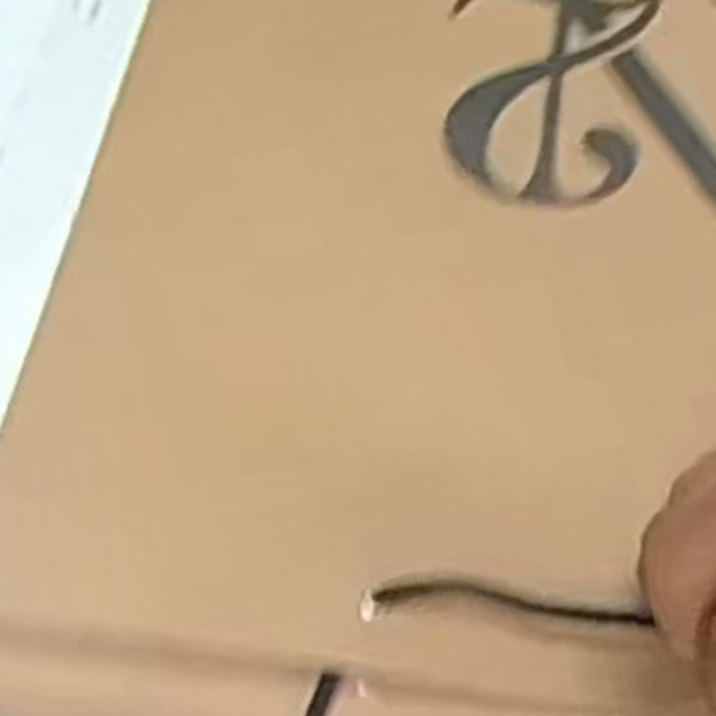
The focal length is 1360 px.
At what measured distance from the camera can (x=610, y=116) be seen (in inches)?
17.43

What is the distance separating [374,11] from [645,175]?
0.389 ft

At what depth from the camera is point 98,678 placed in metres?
0.369

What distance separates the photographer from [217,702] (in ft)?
1.201

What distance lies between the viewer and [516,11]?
0.468 m

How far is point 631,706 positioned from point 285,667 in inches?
3.54

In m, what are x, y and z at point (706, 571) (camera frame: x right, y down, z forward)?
(0.082, 0.050, 0.317)

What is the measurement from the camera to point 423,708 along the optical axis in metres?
0.357

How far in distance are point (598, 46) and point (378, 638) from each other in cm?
21.9

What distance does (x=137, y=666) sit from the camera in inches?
14.37

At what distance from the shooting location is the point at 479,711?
355 mm

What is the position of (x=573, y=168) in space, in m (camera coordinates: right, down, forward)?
(0.070, -0.061, 0.433)

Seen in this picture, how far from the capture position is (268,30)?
1.549 ft

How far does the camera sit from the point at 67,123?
1.890 ft

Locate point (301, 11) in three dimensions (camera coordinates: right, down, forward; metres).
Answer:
(-0.020, -0.123, 0.476)
